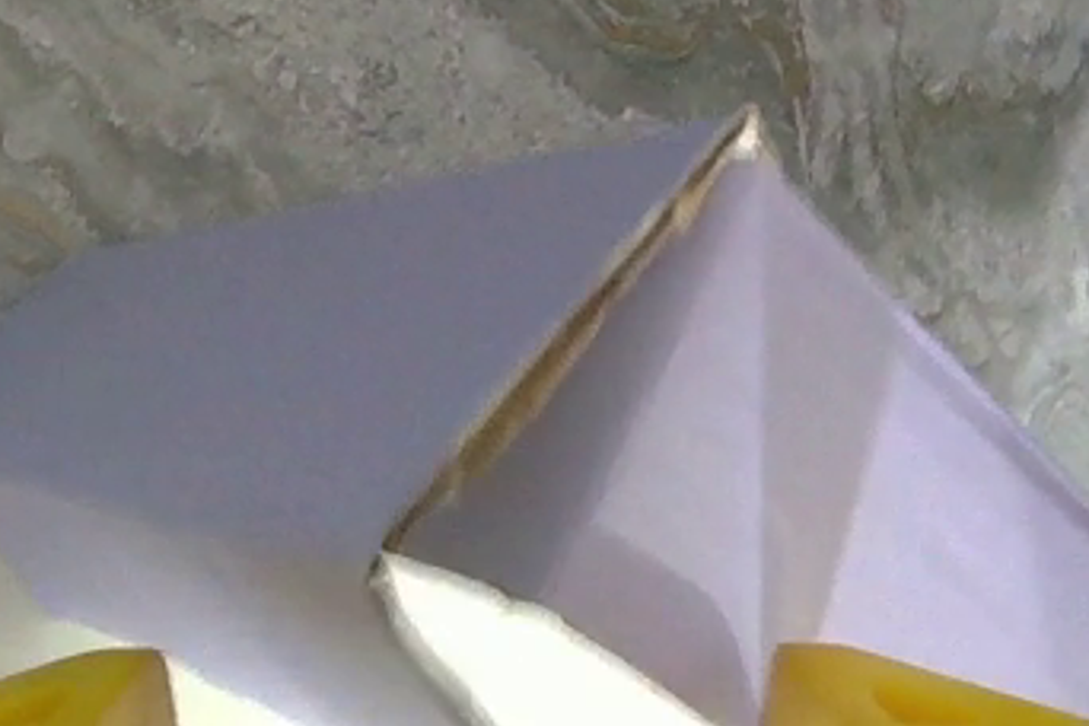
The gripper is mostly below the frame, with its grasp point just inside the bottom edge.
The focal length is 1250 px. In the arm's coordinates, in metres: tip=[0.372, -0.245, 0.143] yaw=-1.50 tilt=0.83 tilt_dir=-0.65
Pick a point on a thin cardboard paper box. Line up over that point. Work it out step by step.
Thin cardboard paper box: at (600, 383)
Going straight down, the gripper lands at: (451, 715)
Gap right in the picture ≈ 0.009 m
Gap up in the picture ≈ 0.025 m
Picture right, in the arm's axes = (cos(yaw), sin(yaw)) = (cos(-1.50), sin(-1.50)) = (0.071, -0.997)
Picture up, in the arm's axes = (-sin(yaw), cos(yaw)) = (0.997, 0.071)
Move = gap right × picture right + gap up × picture up = 0.009 × (0.071, -0.997) + 0.025 × (0.997, 0.071) = (0.026, -0.007) m
Target = tip + move = (0.372, -0.245) + (0.026, -0.007) = (0.398, -0.252) m
Distance to move = √(0.026² + (-0.007)²) = 0.027 m
Already lined up (within 0.02 m)? 0.027 ≥ 0.02, so no
